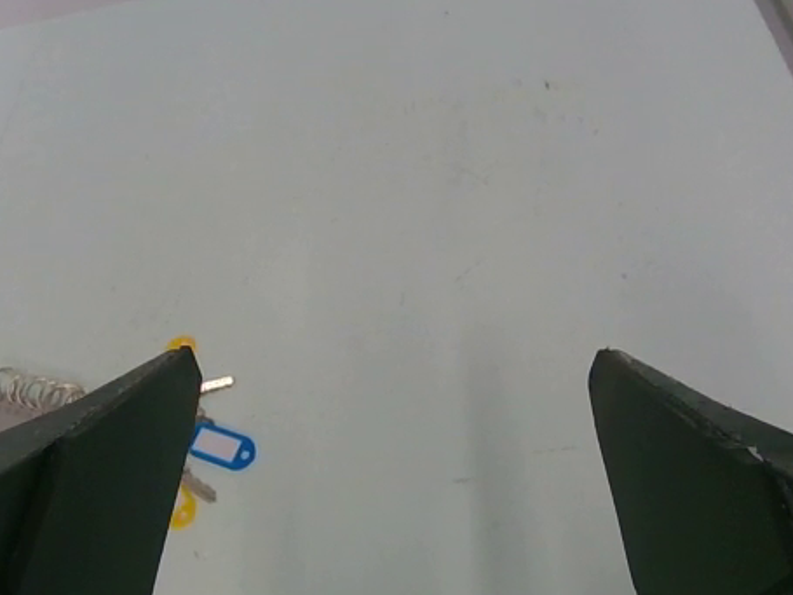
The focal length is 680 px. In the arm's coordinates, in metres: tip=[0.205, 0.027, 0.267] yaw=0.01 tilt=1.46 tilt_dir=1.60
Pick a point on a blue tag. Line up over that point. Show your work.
Blue tag: at (222, 447)
Spot straight below the gripper: (503, 571)
Error right in the image ≈ -0.170 m
Error up in the image ≈ 0.080 m
Image right, in the arm's axes = (cos(yaw), sin(yaw)) = (cos(0.01), sin(0.01)) = (1.000, 0.010)
Image up, in the arm's axes = (-sin(yaw), cos(yaw)) = (-0.010, 1.000)
Move = error right * image right + error up * image up = -0.170 * (1.000, 0.010) + 0.080 * (-0.010, 1.000) = (-0.171, 0.078) m
New position = tip + move = (0.205, 0.027) + (-0.171, 0.078) = (0.034, 0.105) m
Distance to move = sqrt((-0.171)^2 + 0.078^2) = 0.188 m
Lined up before the move (within 0.02 m)? 0.188 >= 0.02, so no
